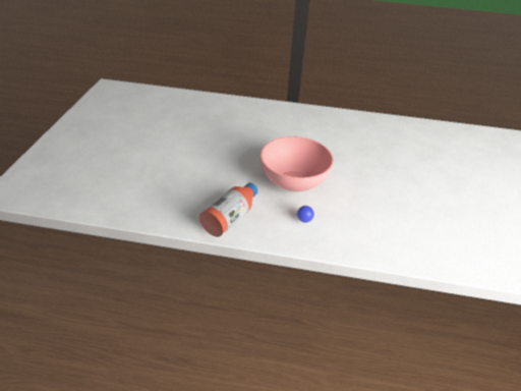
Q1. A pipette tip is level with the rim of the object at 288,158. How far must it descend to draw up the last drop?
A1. 6.6 centimetres

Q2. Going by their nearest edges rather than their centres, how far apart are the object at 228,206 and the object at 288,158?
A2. 3.6 centimetres

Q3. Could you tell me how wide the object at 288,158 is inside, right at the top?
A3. 14.7 centimetres

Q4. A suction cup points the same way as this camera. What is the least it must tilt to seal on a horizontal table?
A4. 50 deg

